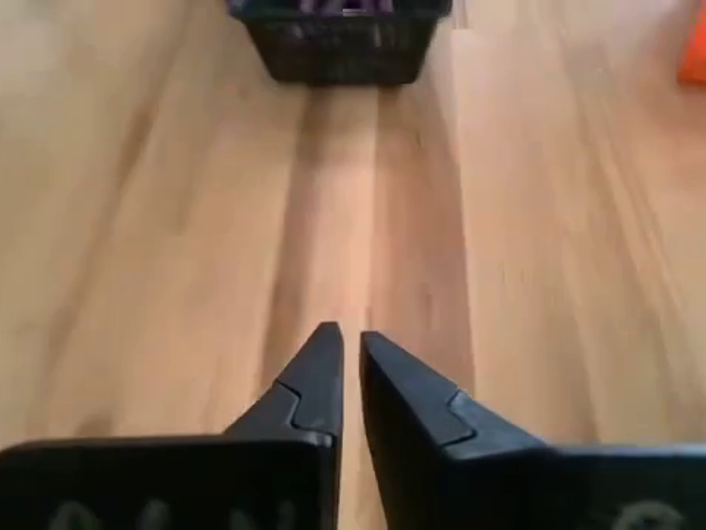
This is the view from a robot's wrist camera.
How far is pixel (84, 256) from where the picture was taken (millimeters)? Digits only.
224

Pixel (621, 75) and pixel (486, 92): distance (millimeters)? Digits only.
76

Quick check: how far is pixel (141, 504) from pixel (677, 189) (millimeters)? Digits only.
269

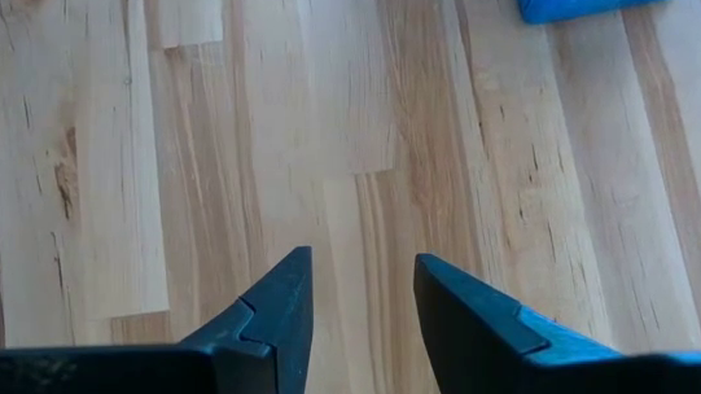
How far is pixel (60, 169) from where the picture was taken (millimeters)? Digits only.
224

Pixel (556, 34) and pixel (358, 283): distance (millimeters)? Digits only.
175

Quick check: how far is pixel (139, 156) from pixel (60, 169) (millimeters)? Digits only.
45

